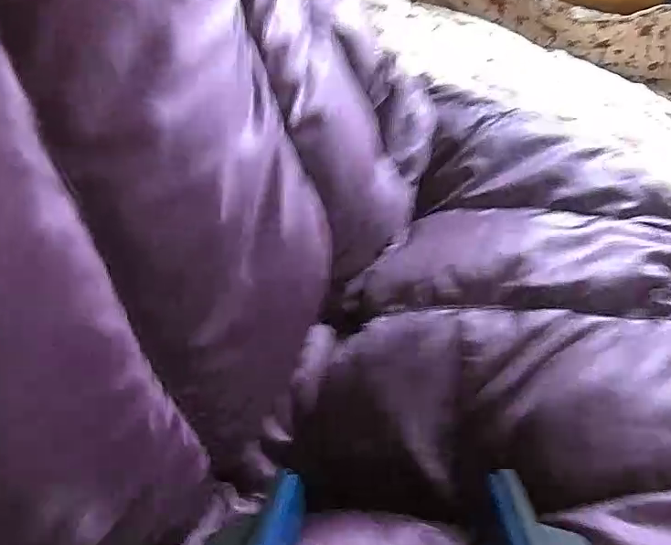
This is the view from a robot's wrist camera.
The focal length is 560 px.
Prompt: Could you estimate how far the spot at (644,48) is from the camera?
Response: I'd say 855 mm.

Prompt: checking depth order, the spot at (649,60) or the spot at (499,40) nearer the camera?
Response: The spot at (499,40).

Prompt: From the camera, how far is the spot at (510,25)?
Response: Looks like 894 mm.

Prompt: Estimate how far from the lens the spot at (591,8) is.
Response: 874 mm.

Prompt: how far is the spot at (510,25) from the spot at (499,40) in real life
Response: The distance is about 357 mm.

